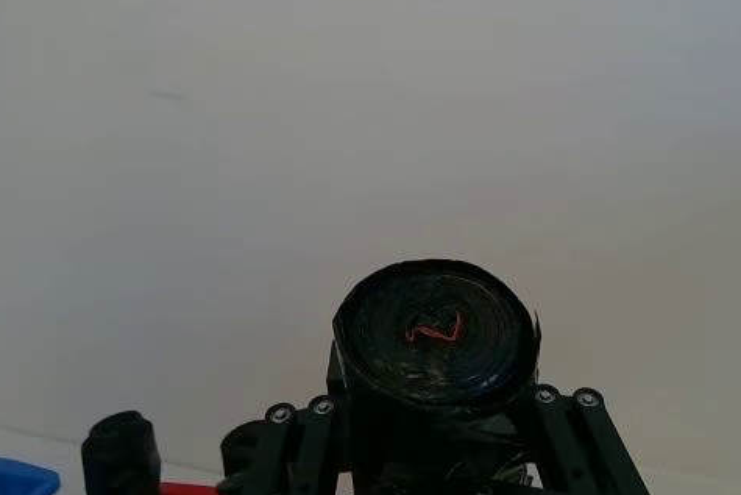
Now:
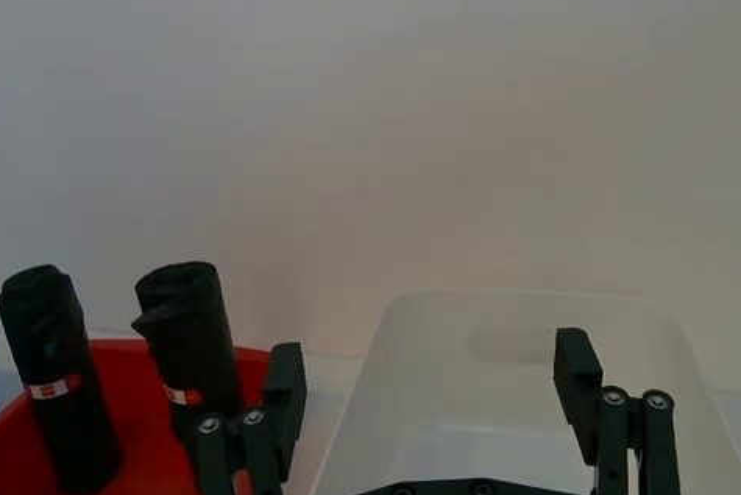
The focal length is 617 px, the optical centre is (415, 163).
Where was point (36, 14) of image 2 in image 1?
[140, 147]
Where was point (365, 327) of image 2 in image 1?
hidden
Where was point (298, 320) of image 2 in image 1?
hidden
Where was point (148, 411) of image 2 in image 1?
out of view
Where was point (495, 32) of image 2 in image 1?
[589, 189]
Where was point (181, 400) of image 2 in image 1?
out of view
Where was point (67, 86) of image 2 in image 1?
[160, 216]
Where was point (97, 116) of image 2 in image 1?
[185, 246]
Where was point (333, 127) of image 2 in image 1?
hidden
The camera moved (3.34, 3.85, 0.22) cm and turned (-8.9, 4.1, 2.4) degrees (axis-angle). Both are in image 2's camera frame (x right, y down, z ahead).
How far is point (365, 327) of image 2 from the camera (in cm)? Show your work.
Match in image 1: hidden, so can't triangulate
Depth ≈ 53.7 cm
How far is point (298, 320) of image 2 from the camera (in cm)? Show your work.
Match in image 1: hidden, so can't triangulate
Depth ≈ 54.8 cm
